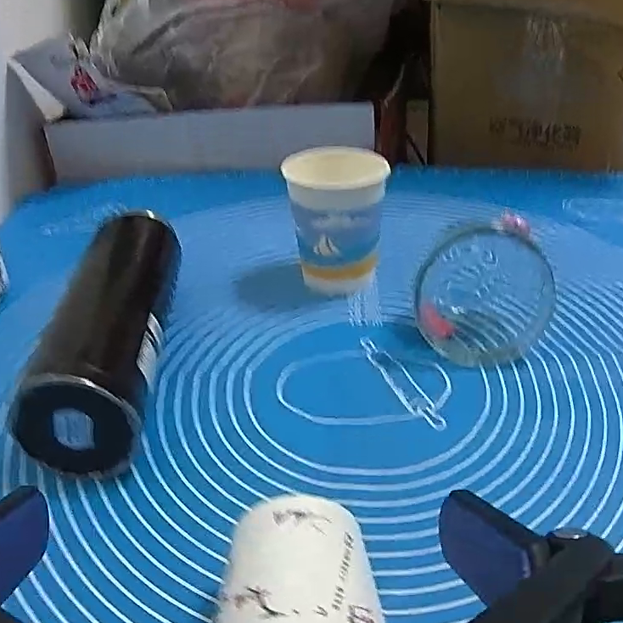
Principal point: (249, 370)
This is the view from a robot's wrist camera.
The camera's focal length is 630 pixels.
**Question:** camera frame is x forward, y right, z down. where is the blue sailboat paper cup, in mm?
**Answer:** [383, 55, -96]

